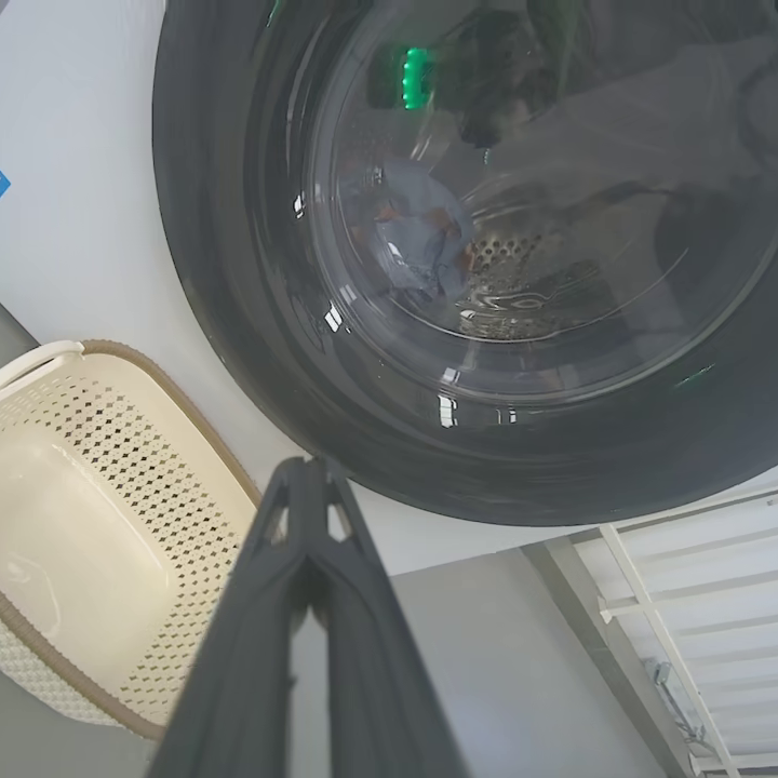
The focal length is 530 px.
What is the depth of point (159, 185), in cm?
33.9
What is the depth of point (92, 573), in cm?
47.2
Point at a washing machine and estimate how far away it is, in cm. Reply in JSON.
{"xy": [705, 250], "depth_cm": 30.3}
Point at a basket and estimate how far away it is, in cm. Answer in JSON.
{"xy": [76, 509], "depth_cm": 48.5}
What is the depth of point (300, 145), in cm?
33.6
